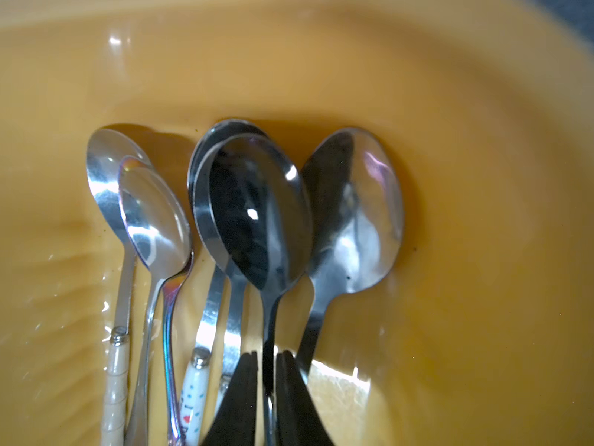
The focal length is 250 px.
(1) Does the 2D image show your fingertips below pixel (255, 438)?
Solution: no
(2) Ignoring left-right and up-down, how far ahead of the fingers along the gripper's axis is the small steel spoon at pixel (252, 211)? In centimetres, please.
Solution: 0.6 centimeters
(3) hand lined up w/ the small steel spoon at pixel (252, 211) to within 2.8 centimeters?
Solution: no
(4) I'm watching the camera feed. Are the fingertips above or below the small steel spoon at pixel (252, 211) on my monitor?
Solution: below
